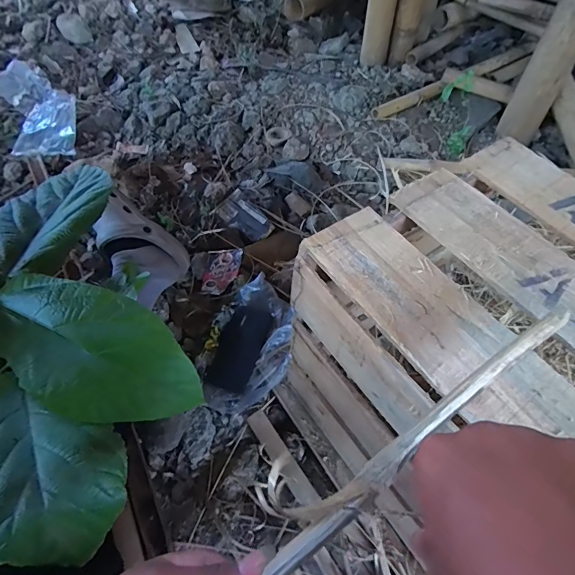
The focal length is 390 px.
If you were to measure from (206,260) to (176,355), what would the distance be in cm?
47.0

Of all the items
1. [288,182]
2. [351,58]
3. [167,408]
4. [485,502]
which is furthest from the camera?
[351,58]

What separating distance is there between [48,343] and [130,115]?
89.2 centimetres

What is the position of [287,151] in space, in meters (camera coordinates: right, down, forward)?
(-0.001, -0.355, 1.020)

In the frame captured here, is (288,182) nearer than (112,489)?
No

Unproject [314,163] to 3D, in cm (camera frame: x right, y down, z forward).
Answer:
(7.1, -32.5, 102.6)

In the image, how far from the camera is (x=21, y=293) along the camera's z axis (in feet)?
1.192

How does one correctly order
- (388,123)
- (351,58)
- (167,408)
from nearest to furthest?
(167,408) < (388,123) < (351,58)

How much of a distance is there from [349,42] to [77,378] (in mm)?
1355

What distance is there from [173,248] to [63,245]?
0.354m

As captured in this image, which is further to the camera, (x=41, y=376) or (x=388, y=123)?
(x=388, y=123)

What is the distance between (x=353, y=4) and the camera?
4.711 ft

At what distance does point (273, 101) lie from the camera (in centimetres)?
112.1

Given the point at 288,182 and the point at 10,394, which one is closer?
the point at 10,394

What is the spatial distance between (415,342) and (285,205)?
658 mm

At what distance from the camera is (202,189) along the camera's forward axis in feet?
3.181

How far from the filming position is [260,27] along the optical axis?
1.241 m

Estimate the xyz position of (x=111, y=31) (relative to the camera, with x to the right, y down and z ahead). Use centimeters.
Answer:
(-57.1, -83.0, 127.1)

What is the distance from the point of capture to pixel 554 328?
318mm

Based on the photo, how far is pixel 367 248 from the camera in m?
0.401

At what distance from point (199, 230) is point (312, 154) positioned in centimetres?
38.2

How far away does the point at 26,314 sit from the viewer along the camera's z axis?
0.361 meters

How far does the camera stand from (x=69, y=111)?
1.014 meters
